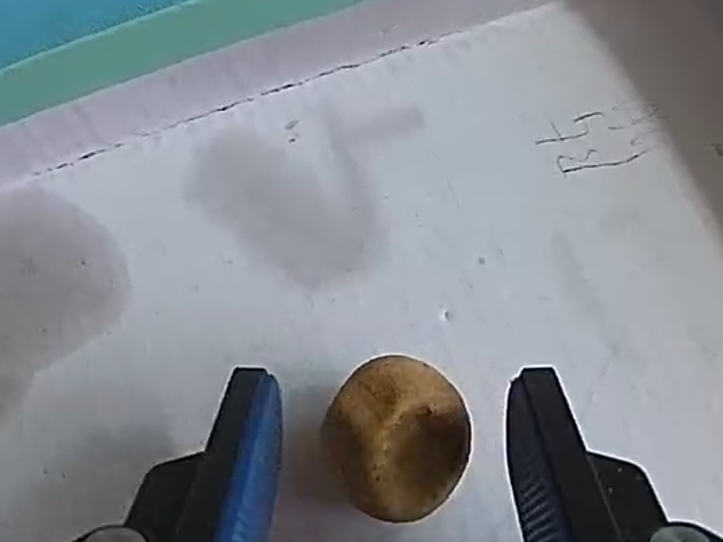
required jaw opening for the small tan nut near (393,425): 24 mm.
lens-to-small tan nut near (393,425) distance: 123 mm.
